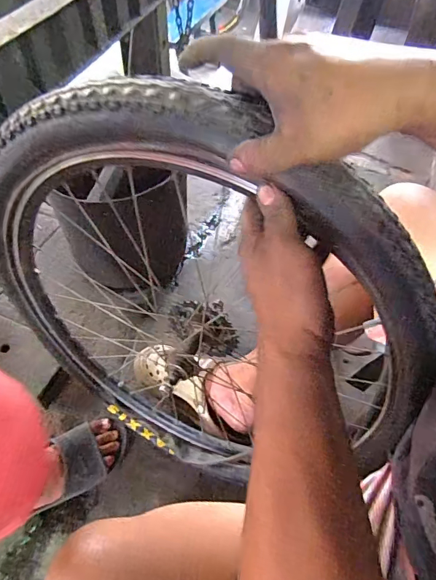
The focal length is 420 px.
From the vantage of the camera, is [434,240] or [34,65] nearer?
[434,240]

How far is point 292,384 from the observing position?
0.296 meters

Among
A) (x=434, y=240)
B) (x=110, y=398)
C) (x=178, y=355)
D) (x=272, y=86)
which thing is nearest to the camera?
(x=272, y=86)

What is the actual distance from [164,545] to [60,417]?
64.3 cm

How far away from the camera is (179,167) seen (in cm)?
37.7

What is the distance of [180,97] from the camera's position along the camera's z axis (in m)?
0.330

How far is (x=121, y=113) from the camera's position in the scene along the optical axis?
0.343m

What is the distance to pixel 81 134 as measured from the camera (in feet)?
1.224

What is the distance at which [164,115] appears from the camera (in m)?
0.330

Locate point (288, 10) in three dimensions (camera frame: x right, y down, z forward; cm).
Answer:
(35.5, -140.4, 214.6)

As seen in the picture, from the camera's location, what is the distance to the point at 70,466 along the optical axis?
0.742 meters

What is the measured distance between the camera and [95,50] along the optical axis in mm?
892

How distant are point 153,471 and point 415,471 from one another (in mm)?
552

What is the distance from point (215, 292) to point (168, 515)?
740 mm

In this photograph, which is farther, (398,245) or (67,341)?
(67,341)

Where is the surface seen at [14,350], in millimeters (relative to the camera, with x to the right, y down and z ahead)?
(-417, 124, 861)

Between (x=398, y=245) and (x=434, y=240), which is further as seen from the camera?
(x=434, y=240)

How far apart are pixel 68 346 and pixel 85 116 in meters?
0.457

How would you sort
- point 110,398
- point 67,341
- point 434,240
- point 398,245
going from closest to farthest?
point 398,245 → point 434,240 → point 67,341 → point 110,398

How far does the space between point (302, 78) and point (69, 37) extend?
72.0cm

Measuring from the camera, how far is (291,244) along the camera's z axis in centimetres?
31.2

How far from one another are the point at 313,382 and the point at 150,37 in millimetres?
1290

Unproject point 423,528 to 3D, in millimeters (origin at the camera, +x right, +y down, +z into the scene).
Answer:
(159, 185, 329)
